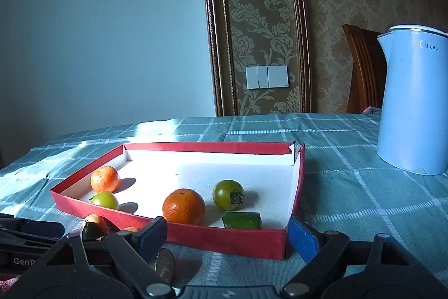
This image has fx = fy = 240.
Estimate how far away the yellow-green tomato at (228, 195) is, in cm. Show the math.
Actual size ~ 3.3 cm
Edges: (212, 195), (243, 195)
Size in pixels = 243 - 212 = 31 px
Depth = focal length * actual size / size in pixels = 240 * 3.3 / 31 = 25.5 cm
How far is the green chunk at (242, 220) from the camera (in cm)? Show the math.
Actual size ~ 3.3 cm
Edges: (222, 219), (261, 221)
Size in pixels = sqrt((261 - 222)**2 + (221 - 219)**2) = 39 px
Depth = focal length * actual size / size in pixels = 240 * 3.3 / 39 = 20.3 cm
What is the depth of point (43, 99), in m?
0.830
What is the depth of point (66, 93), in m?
0.848
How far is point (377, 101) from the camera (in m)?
0.894
